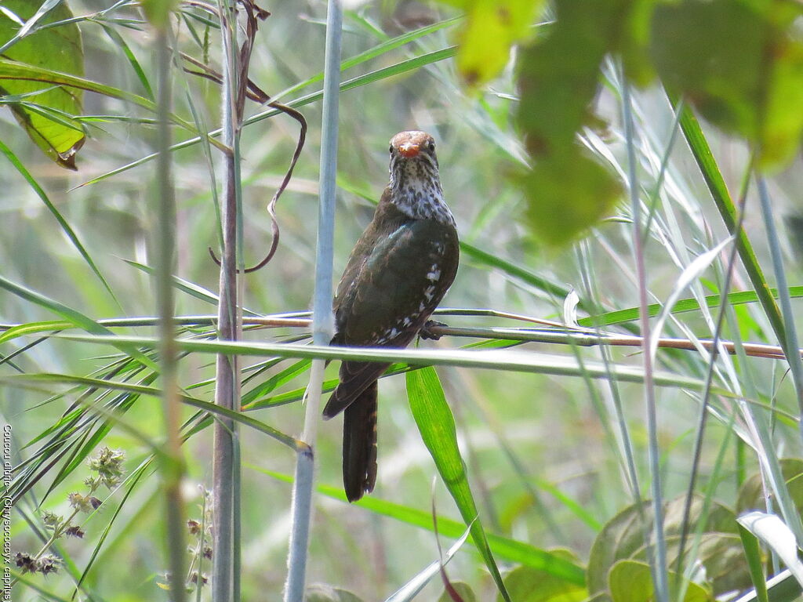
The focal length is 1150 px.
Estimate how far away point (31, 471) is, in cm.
54.6
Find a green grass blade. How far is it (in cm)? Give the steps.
Pixel: (296, 103)
Edges: (84, 184), (456, 48)
Size in pixels = √((456 - 84)² + (184 - 48)²) = 396 px
Physical size ≈ 20.6 cm
Distance from the camera = focal length × physical size / size in pixels = 1150 × 20.6 / 396 = 59.8 cm
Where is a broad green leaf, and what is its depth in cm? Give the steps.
Pixel: (456, 530)
Edges: (246, 465), (583, 573)
Size in pixels = √((583 - 246)² + (573 - 465)²) = 354 px
Physical size ≈ 20.4 cm
Distance from the camera = focal length × physical size / size in pixels = 1150 × 20.4 / 354 = 66.3 cm
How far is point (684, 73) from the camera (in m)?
0.35
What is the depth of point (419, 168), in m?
0.93
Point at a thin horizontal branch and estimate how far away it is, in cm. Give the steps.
Pixel: (477, 331)
Edges: (0, 326), (781, 348)
Size in pixels = √((781 - 0)² + (348 - 326)²) = 781 px
Physical size ≈ 41.4 cm
Distance from the camera = focal length × physical size / size in pixels = 1150 × 41.4 / 781 = 61.0 cm
